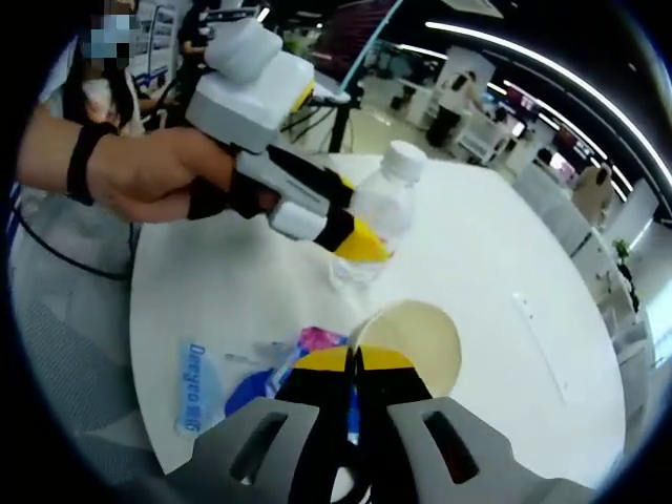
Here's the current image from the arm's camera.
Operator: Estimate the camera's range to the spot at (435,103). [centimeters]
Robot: Somewhere near 283.6 centimeters.
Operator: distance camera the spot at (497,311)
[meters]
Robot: That's 0.292 meters.
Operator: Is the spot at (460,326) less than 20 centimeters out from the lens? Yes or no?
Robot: No
